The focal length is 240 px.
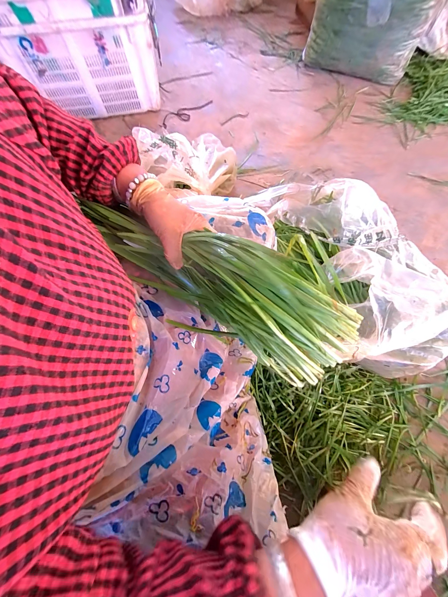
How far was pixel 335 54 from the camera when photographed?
1.246 metres

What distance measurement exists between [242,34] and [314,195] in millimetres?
1741

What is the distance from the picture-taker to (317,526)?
213mm

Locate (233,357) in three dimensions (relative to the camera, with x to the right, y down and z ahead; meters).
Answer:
(0.020, 0.122, 0.489)

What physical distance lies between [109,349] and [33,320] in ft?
0.226

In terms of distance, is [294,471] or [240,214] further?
[294,471]

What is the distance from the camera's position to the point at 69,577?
6.68 inches

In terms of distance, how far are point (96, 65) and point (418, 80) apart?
164.0 centimetres

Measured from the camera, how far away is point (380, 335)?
0.494 metres

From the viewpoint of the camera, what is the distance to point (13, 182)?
0.173m

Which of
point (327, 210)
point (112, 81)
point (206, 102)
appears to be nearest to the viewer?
point (327, 210)

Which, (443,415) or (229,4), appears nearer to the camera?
(443,415)

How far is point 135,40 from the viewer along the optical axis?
3.279ft

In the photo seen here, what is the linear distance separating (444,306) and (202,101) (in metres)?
1.486

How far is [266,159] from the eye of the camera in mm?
1126

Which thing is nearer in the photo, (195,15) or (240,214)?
(240,214)

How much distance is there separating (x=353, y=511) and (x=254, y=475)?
0.642 ft

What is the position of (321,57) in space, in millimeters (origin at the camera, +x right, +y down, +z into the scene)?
(534, -1321, 1296)

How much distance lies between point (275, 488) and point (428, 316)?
1.601 feet

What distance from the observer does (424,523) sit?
223mm

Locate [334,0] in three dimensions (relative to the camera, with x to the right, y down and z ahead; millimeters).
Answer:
(520, -1407, 1115)

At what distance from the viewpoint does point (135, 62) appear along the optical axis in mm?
1067

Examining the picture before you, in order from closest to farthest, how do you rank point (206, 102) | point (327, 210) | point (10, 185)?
point (10, 185)
point (327, 210)
point (206, 102)
